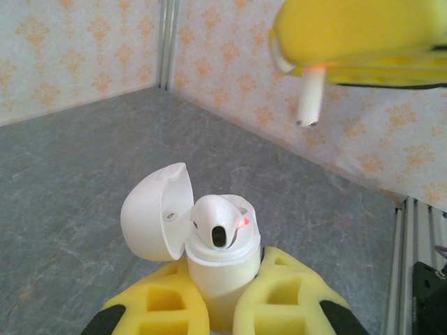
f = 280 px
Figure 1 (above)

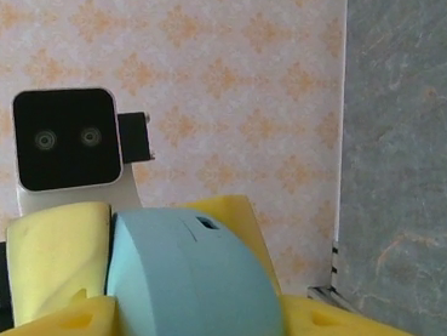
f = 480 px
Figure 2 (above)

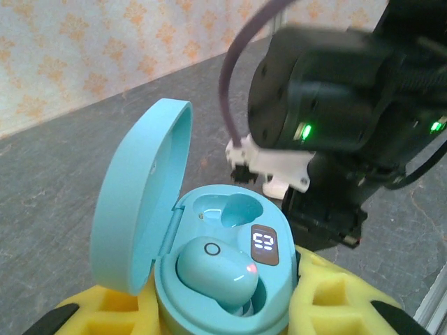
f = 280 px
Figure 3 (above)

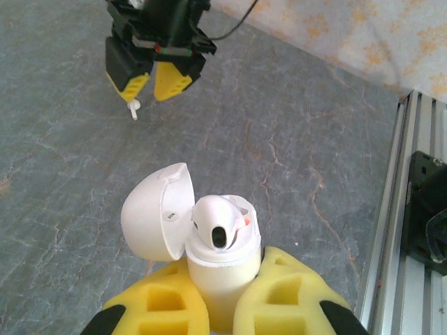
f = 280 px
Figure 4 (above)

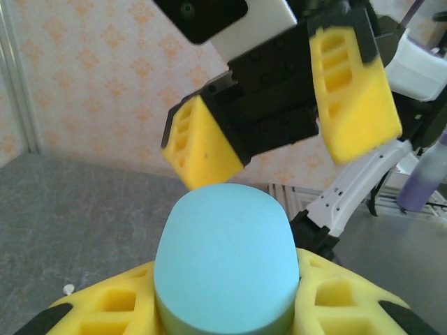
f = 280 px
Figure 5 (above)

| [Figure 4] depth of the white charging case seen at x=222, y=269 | 6.6cm. |
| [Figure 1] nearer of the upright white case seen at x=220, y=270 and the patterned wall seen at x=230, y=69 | The upright white case. |
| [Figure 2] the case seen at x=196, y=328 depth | 7.8cm. |
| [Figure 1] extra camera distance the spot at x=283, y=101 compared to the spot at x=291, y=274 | 61.6cm. |
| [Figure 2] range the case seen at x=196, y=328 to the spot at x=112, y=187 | 13.4cm. |
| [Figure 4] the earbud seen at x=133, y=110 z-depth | 36.3cm. |
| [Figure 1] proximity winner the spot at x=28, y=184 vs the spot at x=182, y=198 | The spot at x=182, y=198. |
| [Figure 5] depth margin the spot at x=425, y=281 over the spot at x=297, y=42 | 44.4cm. |
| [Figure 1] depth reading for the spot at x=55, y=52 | 55.7cm. |
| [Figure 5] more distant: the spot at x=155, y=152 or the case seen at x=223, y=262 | The spot at x=155, y=152. |
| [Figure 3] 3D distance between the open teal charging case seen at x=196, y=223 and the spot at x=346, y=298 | 4.5cm. |
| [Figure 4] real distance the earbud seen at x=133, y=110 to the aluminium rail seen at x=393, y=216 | 36.7cm. |
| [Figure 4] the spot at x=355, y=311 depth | 26.7cm. |
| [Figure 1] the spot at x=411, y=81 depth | 9.6cm. |
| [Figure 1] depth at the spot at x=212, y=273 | 6.7cm. |
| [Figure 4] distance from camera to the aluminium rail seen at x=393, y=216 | 35.4cm. |
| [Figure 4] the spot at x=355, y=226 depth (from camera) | 33.1cm. |
